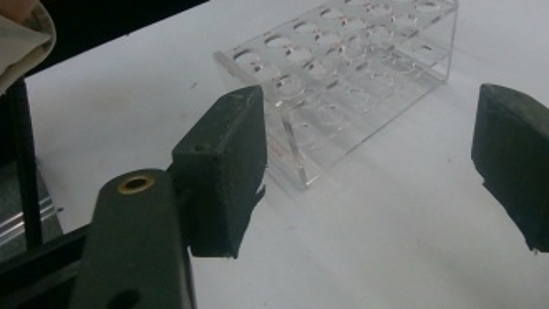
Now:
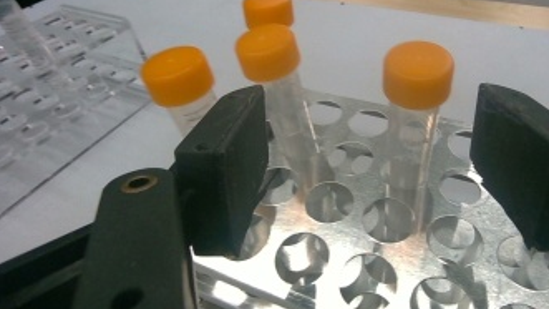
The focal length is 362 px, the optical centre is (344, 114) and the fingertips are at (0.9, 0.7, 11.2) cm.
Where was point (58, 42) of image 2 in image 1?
[389, 14]
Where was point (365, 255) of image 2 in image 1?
out of view
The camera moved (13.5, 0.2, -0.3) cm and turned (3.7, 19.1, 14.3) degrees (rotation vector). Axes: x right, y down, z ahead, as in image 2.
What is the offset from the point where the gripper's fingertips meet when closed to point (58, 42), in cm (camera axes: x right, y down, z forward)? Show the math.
In image 1: (389, 14)
Lens distortion: small
Corrected for the turn = (389, 14) rotated by (-3.7, -19.1, -14.3) degrees = (245, 44)
Parallax in x = 245 - 58 = 187 px
Pixels from centre = 245 - 344 = -99 px
Depth = (focal length * move right - pixels from centre * move ahead) / parallax = (362 * 13.5 - (-99) * (-0.3)) / 187 = (4887 - 29.7) / 187 = 4857.3 / 187 = 26.0 cm
Right of the camera ≈ -20.8 cm
Down from the camera ≈ -5.2 cm
Offset = (right, down, depth) - fingertips = (-20.8, -5.2, 26.0) - (0.9, 0.7, 11.2) = (-21.7, -5.9, 14.8) cm
If I closed now, would that point be between the fingertips? no
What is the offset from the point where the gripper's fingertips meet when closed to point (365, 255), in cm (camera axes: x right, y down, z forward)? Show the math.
In image 1: out of view, so can't triangulate
Depth ≈ 12.1 cm
Right of the camera = (x - centre x) * depth / focal length = (365 - 344) * 12.1 / 362 = 0.7 cm
Down from the camera = (y - centre y) * depth / focal length = (255 - 114) * 12.1 / 362 = 4.7 cm
Offset = (right, down, depth) - fingertips = (0.7, 4.7, 12.1) - (0.9, 0.7, 11.2) = (-0.2, 4.0, 0.9) cm
If I closed now, would that point be between the fingertips? no
